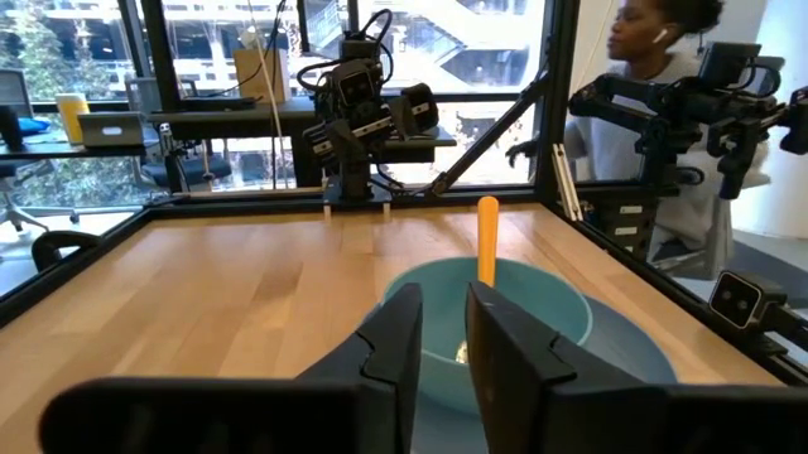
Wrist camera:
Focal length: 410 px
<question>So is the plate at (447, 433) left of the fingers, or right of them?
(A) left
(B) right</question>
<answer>(B)</answer>
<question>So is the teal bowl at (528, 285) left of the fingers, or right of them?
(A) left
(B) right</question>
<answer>(B)</answer>
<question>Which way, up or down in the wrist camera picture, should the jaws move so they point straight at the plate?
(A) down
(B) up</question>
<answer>(A)</answer>
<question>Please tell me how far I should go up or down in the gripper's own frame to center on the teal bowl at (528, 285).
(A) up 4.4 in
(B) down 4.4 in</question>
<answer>(B)</answer>
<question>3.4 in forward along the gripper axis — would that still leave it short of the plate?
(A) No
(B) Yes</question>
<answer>(B)</answer>
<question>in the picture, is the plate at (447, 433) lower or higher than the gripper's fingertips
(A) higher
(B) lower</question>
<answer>(B)</answer>
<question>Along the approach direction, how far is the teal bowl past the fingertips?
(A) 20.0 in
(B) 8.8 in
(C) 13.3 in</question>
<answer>(B)</answer>
